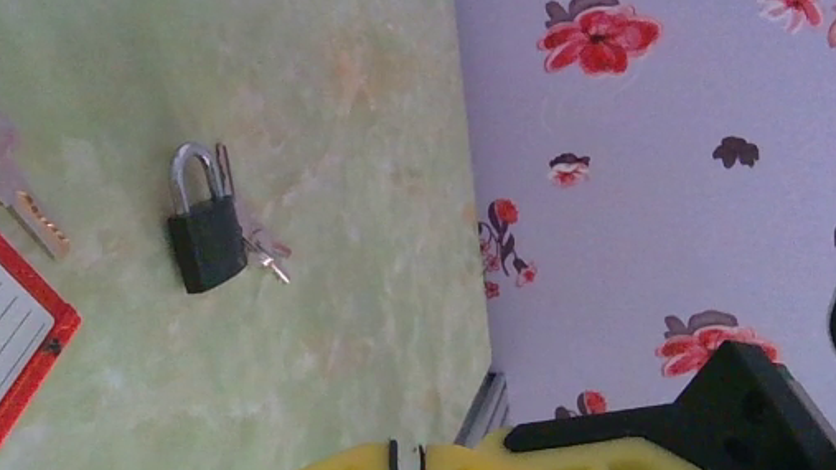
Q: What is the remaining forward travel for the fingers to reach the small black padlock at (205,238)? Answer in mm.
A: 129 mm
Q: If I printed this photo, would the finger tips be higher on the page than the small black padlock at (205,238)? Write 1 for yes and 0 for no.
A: 0
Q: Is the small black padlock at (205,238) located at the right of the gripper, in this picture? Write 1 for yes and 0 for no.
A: 0
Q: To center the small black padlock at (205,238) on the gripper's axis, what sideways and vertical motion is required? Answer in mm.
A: 72 mm to the left and 39 mm down
